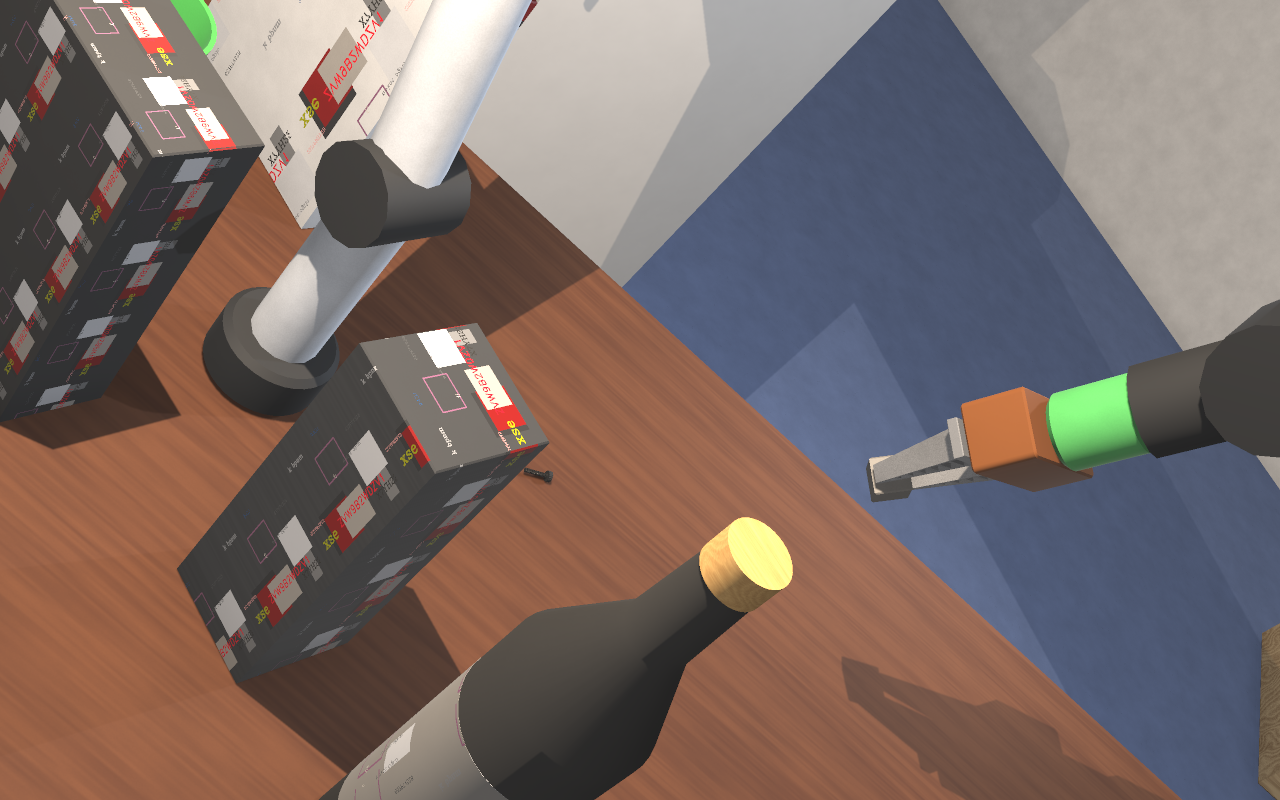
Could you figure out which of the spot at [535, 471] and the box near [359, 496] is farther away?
The spot at [535, 471]
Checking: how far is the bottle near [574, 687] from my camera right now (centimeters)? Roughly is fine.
About 57 cm
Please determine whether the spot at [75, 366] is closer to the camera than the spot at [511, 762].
Nope
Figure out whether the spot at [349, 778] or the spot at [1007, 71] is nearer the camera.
The spot at [349, 778]
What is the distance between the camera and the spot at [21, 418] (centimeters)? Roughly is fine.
About 74 cm
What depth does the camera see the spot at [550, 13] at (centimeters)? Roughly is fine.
About 178 cm
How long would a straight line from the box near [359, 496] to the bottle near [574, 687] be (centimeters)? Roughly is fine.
About 14 cm
